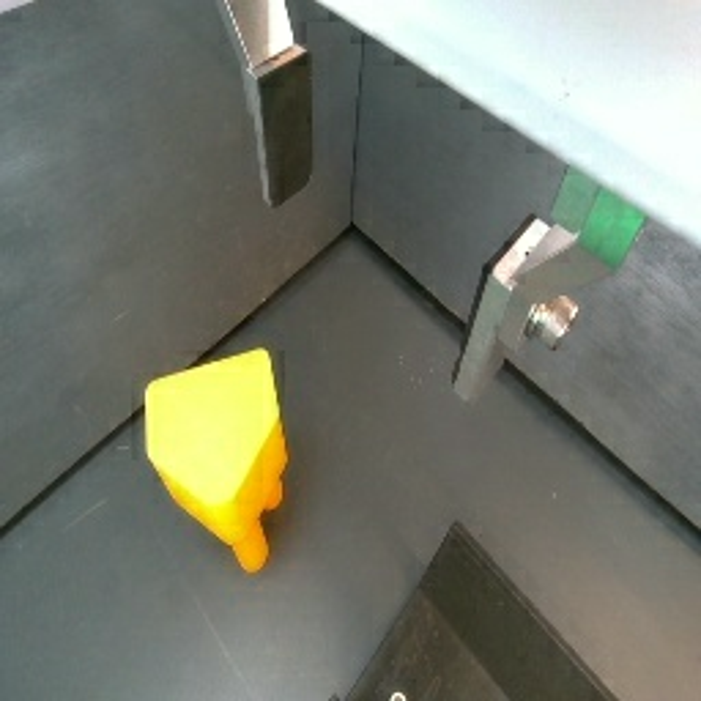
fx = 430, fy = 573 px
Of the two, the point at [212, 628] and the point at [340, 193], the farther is the point at [340, 193].
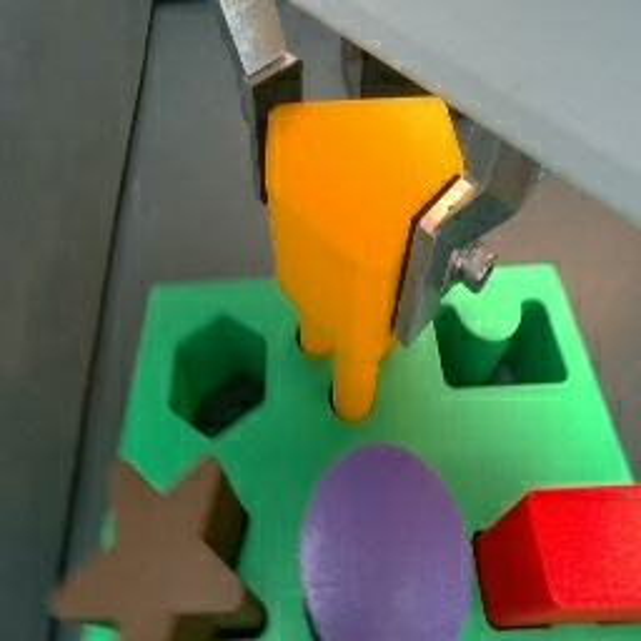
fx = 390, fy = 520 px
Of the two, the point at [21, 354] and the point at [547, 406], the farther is the point at [21, 354].
